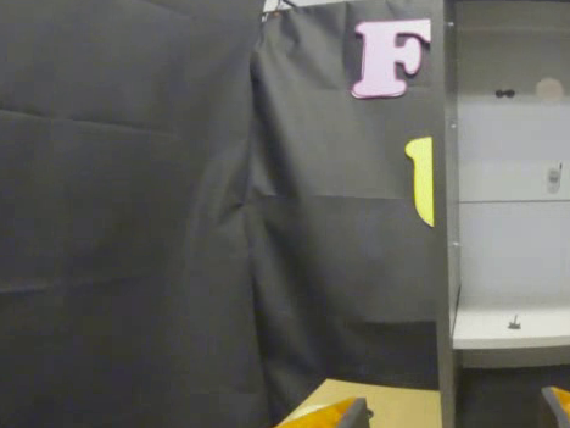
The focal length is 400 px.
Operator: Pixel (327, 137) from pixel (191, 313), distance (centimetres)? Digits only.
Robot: 67.7
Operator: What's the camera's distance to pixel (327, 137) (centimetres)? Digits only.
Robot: 111.6
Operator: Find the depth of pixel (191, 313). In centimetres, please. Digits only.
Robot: 100.4
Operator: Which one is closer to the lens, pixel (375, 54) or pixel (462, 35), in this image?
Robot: pixel (462, 35)
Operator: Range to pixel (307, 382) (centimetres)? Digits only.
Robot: 112.8
